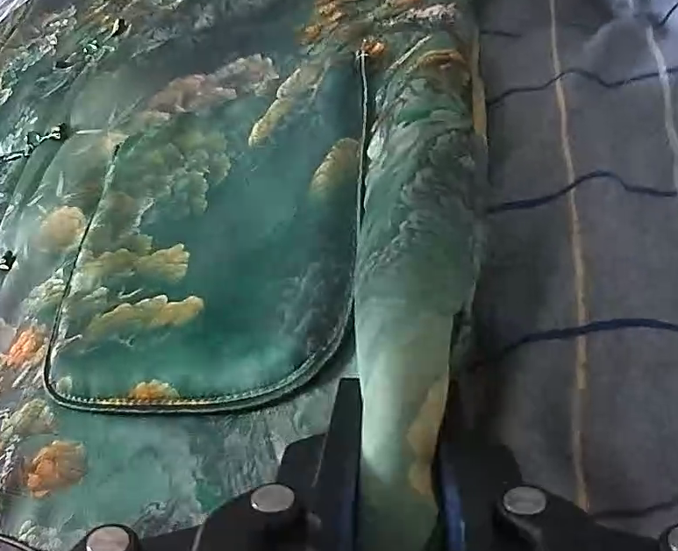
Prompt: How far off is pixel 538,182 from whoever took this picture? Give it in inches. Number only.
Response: 7.2

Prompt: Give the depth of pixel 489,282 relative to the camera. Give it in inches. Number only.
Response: 6.7

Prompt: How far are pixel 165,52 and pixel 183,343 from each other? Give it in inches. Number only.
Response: 8.1

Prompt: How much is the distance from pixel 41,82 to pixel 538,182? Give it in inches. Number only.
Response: 15.5

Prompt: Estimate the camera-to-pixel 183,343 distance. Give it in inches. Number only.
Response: 6.9

